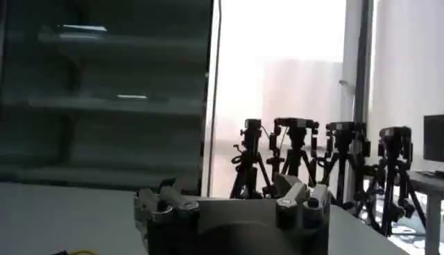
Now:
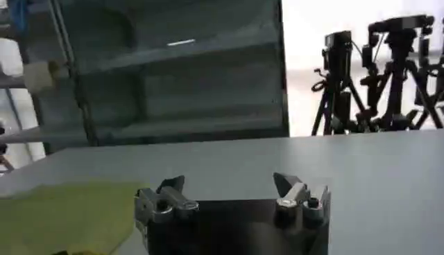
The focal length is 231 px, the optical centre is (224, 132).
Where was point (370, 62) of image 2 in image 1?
[275, 147]
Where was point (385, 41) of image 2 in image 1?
[287, 133]
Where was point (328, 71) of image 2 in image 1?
[245, 148]
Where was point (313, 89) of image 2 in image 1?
[233, 161]
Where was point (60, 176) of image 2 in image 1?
out of view
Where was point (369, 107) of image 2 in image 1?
[273, 183]
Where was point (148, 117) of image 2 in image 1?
[70, 161]
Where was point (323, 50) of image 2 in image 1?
[241, 131]
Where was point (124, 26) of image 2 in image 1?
[71, 72]
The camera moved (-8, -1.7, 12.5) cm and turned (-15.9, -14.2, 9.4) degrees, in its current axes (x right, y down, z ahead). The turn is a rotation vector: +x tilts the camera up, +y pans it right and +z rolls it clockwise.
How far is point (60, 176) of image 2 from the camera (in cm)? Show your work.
Match in image 1: out of view, so can't triangulate
Estimated depth ≈ 53.6 cm
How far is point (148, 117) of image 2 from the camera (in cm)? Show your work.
Match in image 1: (70, 161)
Lens distortion: small
With the camera's turn undone = (70, 161) rotated by (15.9, 14.2, -9.4) degrees = (144, 114)
Disparity in x = 144 - 148 = -4 px, too small to triangulate
Estimated depth ≈ 150.8 cm
